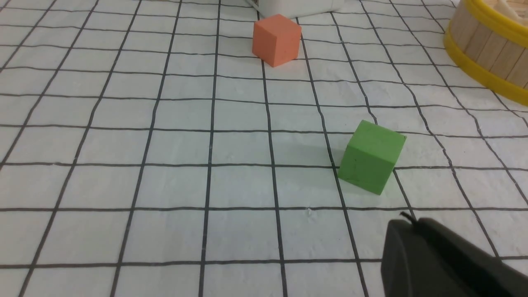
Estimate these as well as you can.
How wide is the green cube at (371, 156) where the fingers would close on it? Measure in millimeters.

35 mm

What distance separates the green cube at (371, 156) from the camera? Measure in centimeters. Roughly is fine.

26 cm

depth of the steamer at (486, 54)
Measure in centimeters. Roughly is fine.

39 cm

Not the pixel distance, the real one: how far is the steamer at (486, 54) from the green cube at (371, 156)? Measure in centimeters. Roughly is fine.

23 cm

